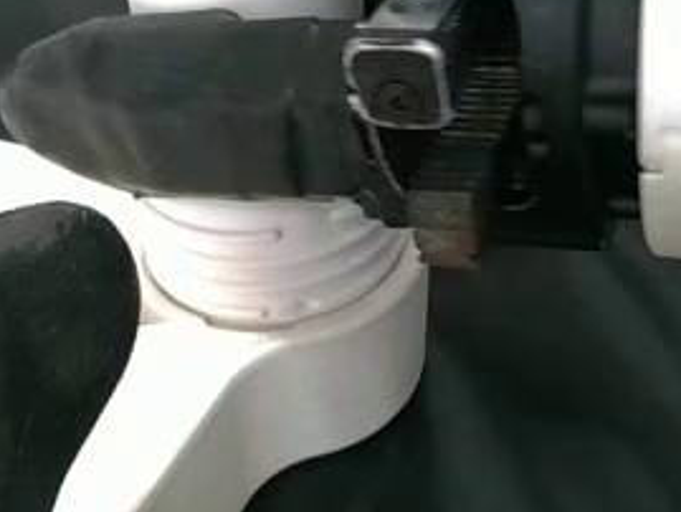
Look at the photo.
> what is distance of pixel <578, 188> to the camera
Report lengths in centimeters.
12.8 cm.
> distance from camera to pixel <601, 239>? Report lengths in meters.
0.136 m.
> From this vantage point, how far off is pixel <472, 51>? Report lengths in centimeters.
12.5 cm.
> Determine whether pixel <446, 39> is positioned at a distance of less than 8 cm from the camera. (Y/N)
N.
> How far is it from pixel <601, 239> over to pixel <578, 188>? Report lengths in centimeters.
1.1 cm.
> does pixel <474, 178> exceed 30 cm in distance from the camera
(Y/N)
N.
